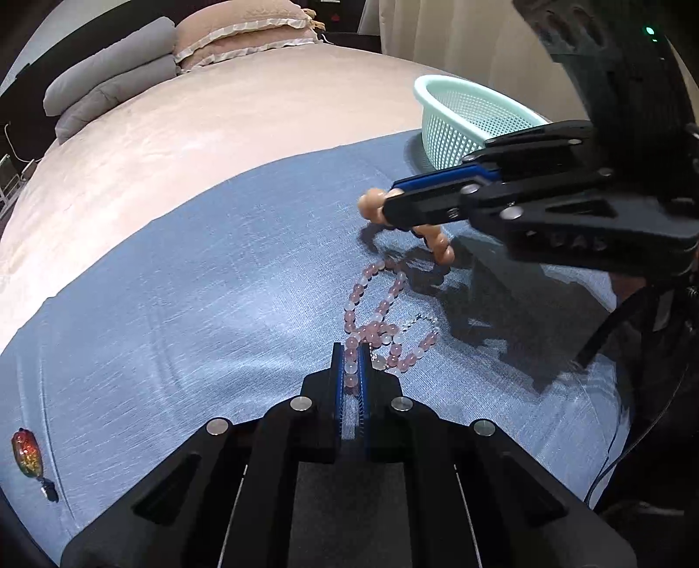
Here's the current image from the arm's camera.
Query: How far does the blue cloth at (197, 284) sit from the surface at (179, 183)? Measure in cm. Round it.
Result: 13 centimeters
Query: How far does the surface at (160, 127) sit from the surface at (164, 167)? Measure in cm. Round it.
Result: 19 centimeters
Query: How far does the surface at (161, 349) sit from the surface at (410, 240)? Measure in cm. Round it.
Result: 17 centimeters
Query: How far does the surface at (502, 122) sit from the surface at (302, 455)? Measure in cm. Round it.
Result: 41 centimeters
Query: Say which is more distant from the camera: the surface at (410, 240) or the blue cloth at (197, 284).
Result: the surface at (410, 240)
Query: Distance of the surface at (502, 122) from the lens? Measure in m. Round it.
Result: 0.28 meters
